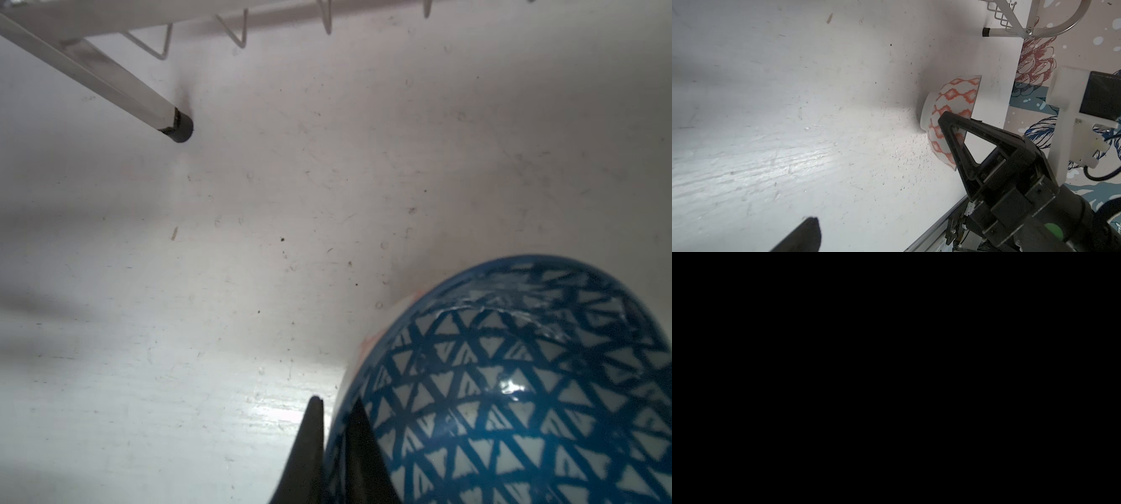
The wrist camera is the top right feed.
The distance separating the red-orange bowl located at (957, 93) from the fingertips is 156mm.
